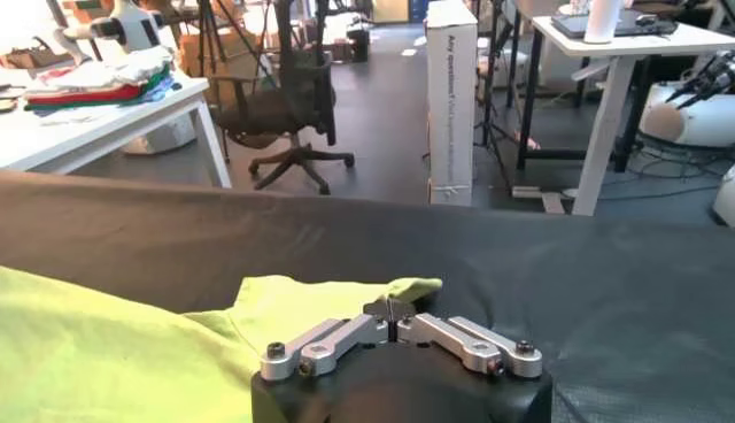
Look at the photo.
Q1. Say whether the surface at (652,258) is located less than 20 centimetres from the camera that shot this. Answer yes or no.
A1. No.

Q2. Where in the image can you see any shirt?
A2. (105,346)

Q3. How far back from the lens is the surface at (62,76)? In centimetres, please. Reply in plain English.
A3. I'd say 90.3 centimetres.

